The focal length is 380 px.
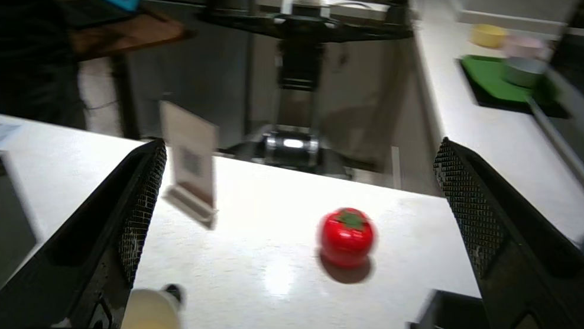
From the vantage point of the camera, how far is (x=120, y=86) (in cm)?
146.6

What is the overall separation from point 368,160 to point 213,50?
3.146ft

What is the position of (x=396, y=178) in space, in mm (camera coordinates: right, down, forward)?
(370, 52, 1374)

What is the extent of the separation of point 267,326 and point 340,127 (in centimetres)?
159.5

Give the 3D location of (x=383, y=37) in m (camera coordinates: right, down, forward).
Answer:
(0.329, -0.462, 1.401)

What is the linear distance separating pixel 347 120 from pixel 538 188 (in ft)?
4.22

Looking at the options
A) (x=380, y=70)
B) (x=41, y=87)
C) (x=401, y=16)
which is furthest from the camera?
(x=380, y=70)

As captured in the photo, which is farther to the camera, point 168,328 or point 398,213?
point 398,213

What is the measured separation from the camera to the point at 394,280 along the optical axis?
0.51 m

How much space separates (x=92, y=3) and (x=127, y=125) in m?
0.48

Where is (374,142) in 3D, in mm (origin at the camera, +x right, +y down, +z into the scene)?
(417, -111, 1973)

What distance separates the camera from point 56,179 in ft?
1.97

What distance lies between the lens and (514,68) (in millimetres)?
994

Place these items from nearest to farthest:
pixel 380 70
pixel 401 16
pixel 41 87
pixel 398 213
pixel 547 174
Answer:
pixel 398 213 → pixel 547 174 → pixel 41 87 → pixel 401 16 → pixel 380 70

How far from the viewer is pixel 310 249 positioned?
1.761 feet

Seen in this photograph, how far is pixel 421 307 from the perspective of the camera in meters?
0.48

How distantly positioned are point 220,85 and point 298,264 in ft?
5.06

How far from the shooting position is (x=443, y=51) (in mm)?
1227

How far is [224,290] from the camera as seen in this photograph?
0.47 meters

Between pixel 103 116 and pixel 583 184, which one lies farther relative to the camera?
pixel 103 116

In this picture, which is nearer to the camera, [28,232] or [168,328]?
[168,328]

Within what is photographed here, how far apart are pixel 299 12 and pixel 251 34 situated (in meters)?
0.50

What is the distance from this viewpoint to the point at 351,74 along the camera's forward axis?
179.1 cm
